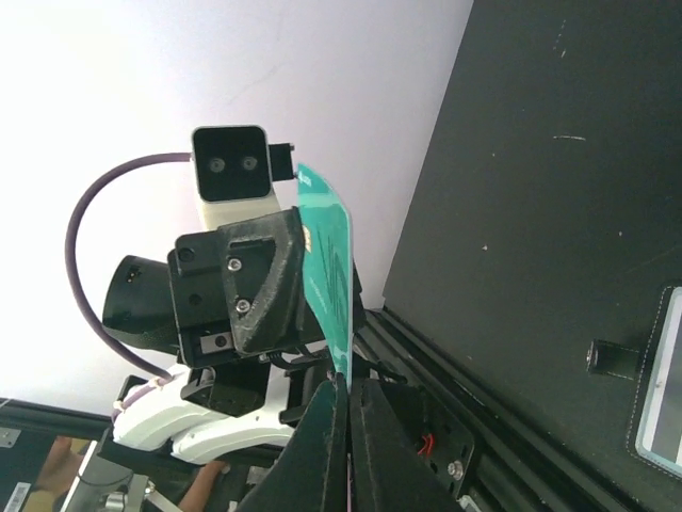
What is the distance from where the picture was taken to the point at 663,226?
25.4 cm

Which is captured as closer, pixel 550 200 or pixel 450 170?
pixel 550 200

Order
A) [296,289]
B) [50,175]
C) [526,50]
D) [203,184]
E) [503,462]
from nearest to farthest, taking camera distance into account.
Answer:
[296,289], [203,184], [503,462], [526,50], [50,175]

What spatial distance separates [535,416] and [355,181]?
0.49 meters

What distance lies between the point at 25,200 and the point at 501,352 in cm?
68.0

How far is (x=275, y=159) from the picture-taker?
0.810 feet

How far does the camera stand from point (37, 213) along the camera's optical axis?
620 mm

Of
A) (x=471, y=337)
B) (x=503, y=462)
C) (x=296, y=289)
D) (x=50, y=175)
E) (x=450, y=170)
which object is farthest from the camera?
(x=50, y=175)

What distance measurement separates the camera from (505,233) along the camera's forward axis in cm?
40.9

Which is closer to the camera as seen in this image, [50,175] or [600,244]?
[600,244]

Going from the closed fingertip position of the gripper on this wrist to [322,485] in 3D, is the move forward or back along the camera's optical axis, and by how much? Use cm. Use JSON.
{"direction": "back", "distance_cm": 4.1}

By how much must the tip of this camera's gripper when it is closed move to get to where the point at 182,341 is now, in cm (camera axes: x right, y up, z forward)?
(-8.0, -0.9, 11.4)

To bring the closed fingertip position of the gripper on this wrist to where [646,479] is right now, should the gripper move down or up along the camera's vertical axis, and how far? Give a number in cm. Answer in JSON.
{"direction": "down", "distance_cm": 8.8}

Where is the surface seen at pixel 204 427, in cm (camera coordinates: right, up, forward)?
(-14.5, -18.6, 45.4)

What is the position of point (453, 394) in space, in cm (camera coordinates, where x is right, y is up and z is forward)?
(11.4, -13.3, 40.4)

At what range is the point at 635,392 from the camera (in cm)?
24.3

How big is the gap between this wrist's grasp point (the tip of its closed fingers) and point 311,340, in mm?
105

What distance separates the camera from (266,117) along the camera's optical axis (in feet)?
2.22

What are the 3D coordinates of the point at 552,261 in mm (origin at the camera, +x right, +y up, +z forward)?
(175, -4, 336)

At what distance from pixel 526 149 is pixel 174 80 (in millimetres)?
518

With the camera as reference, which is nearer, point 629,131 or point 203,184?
point 203,184

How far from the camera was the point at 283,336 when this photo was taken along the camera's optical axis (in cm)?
19.1

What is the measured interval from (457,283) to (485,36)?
14.09 inches

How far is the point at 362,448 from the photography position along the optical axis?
65mm

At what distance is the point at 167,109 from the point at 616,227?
24.06 inches

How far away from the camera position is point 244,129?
235 millimetres

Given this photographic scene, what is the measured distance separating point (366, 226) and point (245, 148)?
0.51 metres
